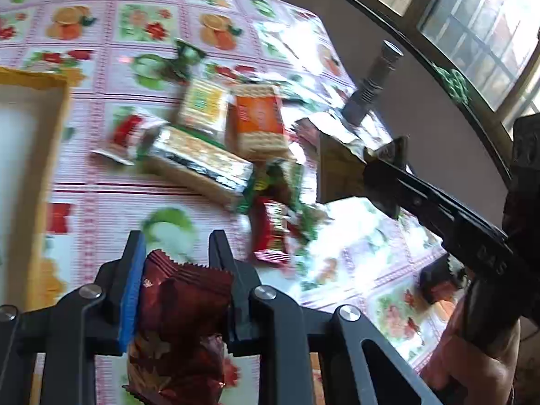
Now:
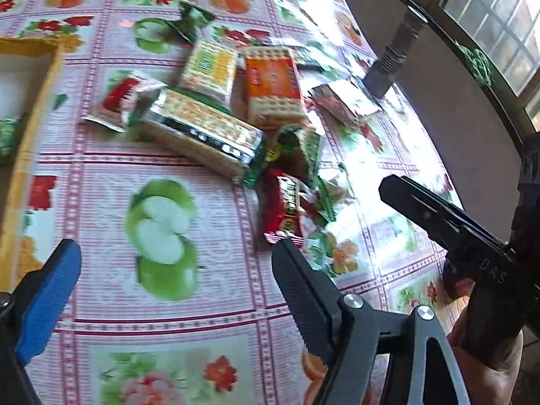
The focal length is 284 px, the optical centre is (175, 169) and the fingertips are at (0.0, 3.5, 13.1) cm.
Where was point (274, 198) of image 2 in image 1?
[263, 221]
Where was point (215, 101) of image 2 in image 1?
[210, 137]
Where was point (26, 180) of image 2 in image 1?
[45, 208]
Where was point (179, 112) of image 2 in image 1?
[180, 147]
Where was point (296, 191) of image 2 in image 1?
[282, 215]
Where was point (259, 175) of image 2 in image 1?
[251, 202]
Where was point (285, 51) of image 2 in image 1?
[270, 88]
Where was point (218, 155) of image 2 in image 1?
[215, 186]
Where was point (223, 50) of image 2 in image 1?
[215, 88]
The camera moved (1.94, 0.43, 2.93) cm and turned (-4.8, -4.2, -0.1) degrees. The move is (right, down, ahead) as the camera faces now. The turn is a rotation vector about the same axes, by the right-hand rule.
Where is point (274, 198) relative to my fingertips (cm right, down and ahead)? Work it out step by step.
Same point in image 1: (263, 221)
Lens distortion: small
Corrected for the turn = (263, 221) rotated by (4.8, 4.2, 0.1) degrees = (285, 198)
Disparity in x = 285 − 274 = 11 px
Pixels from centre = 285 − 175 = 110 px
Depth = (focal length × move right − pixels from centre × move ahead) ÷ disparity = (284 × 1.94 − 110 × 2.93) ÷ 11 = (550.96 − 322.3) ÷ 11 = 228.66 ÷ 11 = 20.8 cm
Right of the camera ≈ 7.6 cm
Down from the camera ≈ 2.2 cm
From the fingertips = (right, down, depth) − fingertips = (7.6, 2.2, 20.8) − (0.0, 3.5, 13.1) = (7.6, -1.3, 7.7) cm
Between the fingers? no
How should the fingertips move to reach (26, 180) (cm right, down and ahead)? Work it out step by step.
Same point in image 1: (45, 208)
Lens distortion: too large to triangulate
Depth ≈ 16.6 cm
Right of the camera ≈ -9.7 cm
Down from the camera ≈ 0.7 cm
From the fingertips = (right, down, depth) − fingertips = (-9.7, 0.7, 16.6) − (0.0, 3.5, 13.1) = (-9.7, -2.8, 3.5) cm
Between the fingers? no
